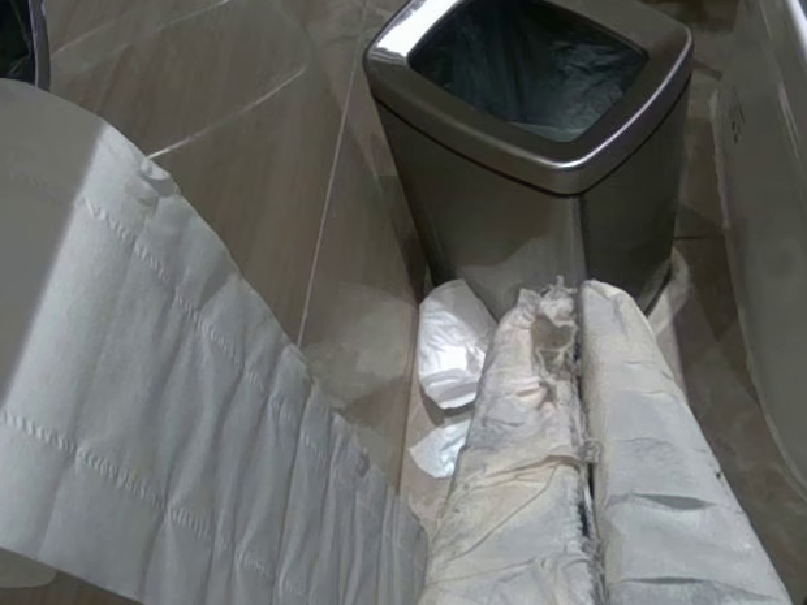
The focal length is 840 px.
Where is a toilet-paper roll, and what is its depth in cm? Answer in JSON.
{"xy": [43, 406], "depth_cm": 17.3}
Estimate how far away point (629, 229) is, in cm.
69.7
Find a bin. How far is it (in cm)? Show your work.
Location: (529, 68)
Opposite edges: (381, 121), (681, 150)
Size in pixels = sqrt((681 - 381)^2 + (150 - 121)^2) = 301 px
Real size: about 24.0 cm
Depth = focal length * real size / size in pixels = 840 * 24.0 / 301 = 67.0 cm
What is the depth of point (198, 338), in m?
0.236
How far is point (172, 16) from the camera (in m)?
0.404
